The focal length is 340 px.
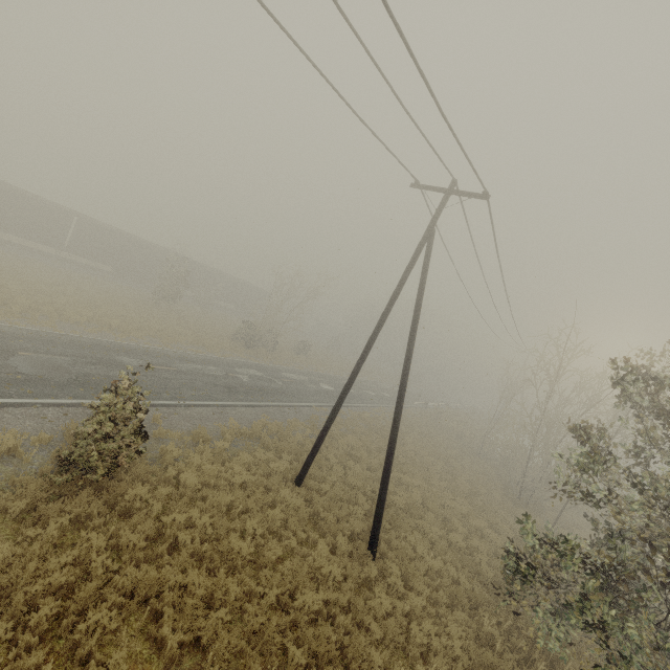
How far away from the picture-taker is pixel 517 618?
34.9 feet

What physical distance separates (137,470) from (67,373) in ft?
21.0

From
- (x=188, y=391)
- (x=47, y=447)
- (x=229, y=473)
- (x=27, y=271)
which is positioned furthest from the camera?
(x=27, y=271)

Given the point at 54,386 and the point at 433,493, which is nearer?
the point at 54,386

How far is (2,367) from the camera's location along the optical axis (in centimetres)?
1156

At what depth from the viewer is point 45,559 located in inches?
263

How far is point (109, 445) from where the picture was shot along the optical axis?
7.31 m

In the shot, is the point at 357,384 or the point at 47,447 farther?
the point at 357,384

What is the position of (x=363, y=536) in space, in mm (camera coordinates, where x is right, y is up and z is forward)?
(935, -6547, 10883)

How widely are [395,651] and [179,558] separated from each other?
544 centimetres

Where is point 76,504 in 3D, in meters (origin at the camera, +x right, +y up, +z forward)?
(-5.96, -3.90, 7.73)

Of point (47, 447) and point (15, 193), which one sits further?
point (15, 193)

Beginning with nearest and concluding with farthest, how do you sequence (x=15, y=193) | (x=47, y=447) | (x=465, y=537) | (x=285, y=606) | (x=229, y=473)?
(x=285, y=606), (x=47, y=447), (x=229, y=473), (x=465, y=537), (x=15, y=193)

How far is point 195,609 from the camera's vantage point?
6.30 meters

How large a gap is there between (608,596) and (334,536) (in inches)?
272

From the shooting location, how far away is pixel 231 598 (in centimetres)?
706

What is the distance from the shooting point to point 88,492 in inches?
327

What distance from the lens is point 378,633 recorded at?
774 centimetres

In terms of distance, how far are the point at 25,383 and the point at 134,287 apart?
1143 inches

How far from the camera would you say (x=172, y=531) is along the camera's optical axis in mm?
8164
